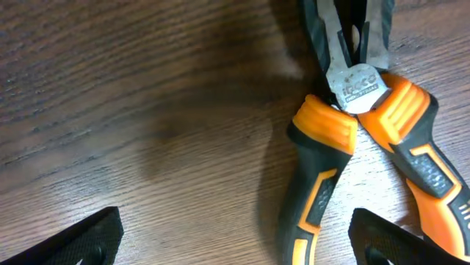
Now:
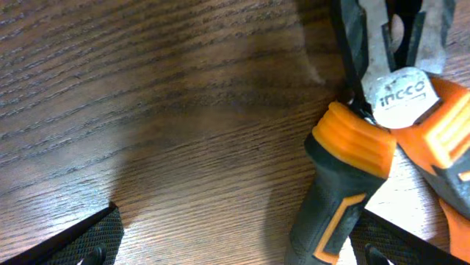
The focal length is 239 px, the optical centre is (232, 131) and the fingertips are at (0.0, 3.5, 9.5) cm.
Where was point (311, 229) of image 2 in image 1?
[295, 203]
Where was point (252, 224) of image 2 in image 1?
[247, 206]
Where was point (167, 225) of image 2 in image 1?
[171, 208]
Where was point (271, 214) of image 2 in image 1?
[262, 196]
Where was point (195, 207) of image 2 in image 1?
[196, 191]
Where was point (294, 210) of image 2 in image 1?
[281, 192]
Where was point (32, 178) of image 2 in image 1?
[57, 166]
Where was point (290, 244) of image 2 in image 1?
[279, 222]
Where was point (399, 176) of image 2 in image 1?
[370, 159]
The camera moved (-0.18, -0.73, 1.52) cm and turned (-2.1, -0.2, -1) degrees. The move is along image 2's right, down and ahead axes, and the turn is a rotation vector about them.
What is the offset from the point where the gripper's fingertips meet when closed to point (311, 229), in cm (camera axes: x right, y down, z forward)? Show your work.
In image 1: (295, 203)
Lens distortion: small
Without the rotation = (295, 203) rotated by (2.1, 0.2, 1) degrees = (294, 195)
Disparity in y = 195 - 229 = -34 px
Pixels from centre = 195 - 131 = 64 px
Depth = (focal length * move down - pixels from centre * move ahead) / disparity = (239 * (-0.73) - 64 * 1.52) / (-34) = (-174.47 - 97.28) / (-34) = -271.75 / (-34) = 8.0 cm
Right of the camera = (x - centre x) * depth / focal length = (311 - 232) * 8.0 / 239 = 2.6 cm
Down from the camera = (y - centre y) * depth / focal length = (229 - 131) * 8.0 / 239 = 3.3 cm
From the fingertips = (right, down, depth) - fingertips = (2.6, 3.3, 8.0) - (0.0, 3.5, 9.5) = (2.6, -0.2, -1.5) cm
Between the fingers? maybe
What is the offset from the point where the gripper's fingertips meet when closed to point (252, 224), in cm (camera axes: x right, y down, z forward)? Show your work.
In image 1: (247, 206)
Lens distortion: small
Without the rotation = (247, 206) rotated by (2.1, 0.2, 1) degrees = (246, 197)
Disparity in y = 197 - 224 = -27 px
Pixels from centre = 197 - 131 = 66 px
Depth = (focal length * move down - pixels from centre * move ahead) / disparity = (239 * (-0.73) - 66 * 1.52) / (-27) = (-174.47 - 100.32) / (-27) = -274.79 / (-27) = 10.2 cm
Right of the camera = (x - centre x) * depth / focal length = (252 - 232) * 10.2 / 239 = 0.9 cm
Down from the camera = (y - centre y) * depth / focal length = (224 - 131) * 10.2 / 239 = 4.0 cm
From the fingertips = (right, down, depth) - fingertips = (0.9, 4.0, 10.2) - (0.0, 3.5, 9.5) = (0.9, 0.5, 0.7) cm
Between the fingers? yes
